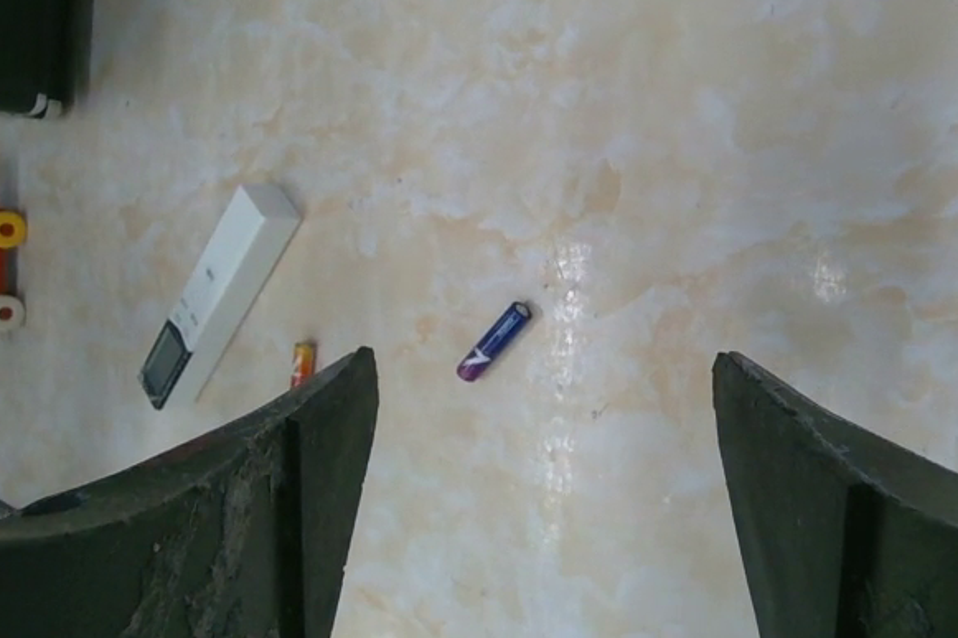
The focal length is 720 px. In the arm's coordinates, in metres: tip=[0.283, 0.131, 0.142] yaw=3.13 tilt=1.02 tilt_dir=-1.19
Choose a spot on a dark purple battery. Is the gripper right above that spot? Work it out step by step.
Dark purple battery: at (516, 315)
Where the gripper would land: (738, 335)
Offset right in the picture ≈ -0.092 m
Offset up in the picture ≈ 0.006 m
Picture right, in the arm's axes = (cos(yaw), sin(yaw)) = (cos(3.13), sin(3.13)) = (-1.000, 0.012)
Picture up, in the arm's axes = (-sin(yaw), cos(yaw)) = (-0.012, -1.000)
Move = offset right × picture right + offset up × picture up = -0.092 × (-1.000, 0.012) + 0.006 × (-0.012, -1.000) = (0.092, -0.007) m
Goal = tip + move = (0.283, 0.131) + (0.092, -0.007) = (0.375, 0.124) m
Length of the move = √(0.092² + (-0.007)²) = 0.092 m
Lined up (within 0.02 m)? 0.092 ≥ 0.02, so no
